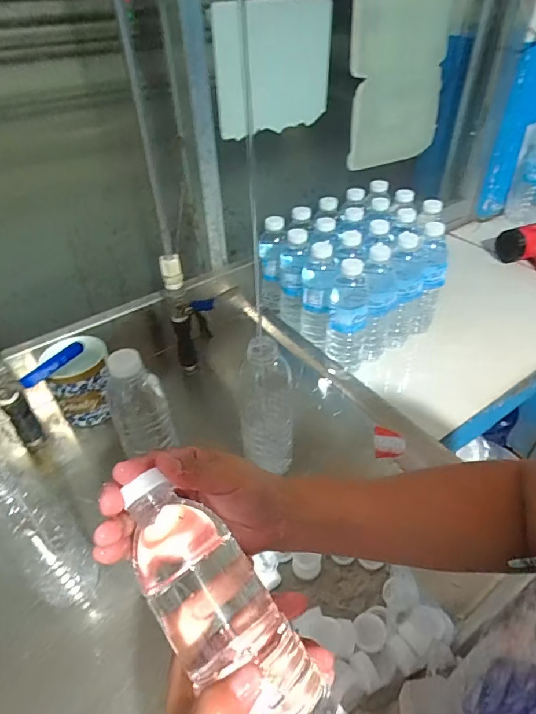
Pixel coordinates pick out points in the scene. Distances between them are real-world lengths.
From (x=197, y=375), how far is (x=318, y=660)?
52.5 cm

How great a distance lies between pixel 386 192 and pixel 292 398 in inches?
17.57

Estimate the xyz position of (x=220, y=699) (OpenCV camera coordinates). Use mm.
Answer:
(-22, 162, 213)

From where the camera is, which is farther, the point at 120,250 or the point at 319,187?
the point at 319,187

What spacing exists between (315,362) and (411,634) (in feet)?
1.356

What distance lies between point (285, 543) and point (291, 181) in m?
0.646

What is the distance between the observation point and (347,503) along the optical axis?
1.114 ft

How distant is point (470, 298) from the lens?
3.485 ft

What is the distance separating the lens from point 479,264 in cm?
101.8

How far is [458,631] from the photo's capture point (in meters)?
0.436

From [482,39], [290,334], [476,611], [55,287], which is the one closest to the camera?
[476,611]

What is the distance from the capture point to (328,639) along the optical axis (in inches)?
16.66

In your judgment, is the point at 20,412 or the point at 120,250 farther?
the point at 120,250

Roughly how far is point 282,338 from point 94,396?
319mm

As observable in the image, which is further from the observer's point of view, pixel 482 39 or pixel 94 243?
pixel 482 39

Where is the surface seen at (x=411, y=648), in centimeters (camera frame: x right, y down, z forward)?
(13.0, 26.4, 40.9)

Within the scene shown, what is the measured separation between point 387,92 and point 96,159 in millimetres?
519

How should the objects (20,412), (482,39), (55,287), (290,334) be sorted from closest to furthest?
(20,412) → (55,287) → (290,334) → (482,39)

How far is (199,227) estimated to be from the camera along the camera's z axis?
30.29 inches

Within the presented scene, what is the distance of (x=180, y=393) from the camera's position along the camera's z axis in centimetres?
83.7

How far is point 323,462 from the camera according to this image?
60.0 cm

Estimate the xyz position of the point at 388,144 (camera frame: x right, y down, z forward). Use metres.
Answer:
(0.230, -0.406, 0.863)

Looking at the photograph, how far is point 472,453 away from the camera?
102.0cm
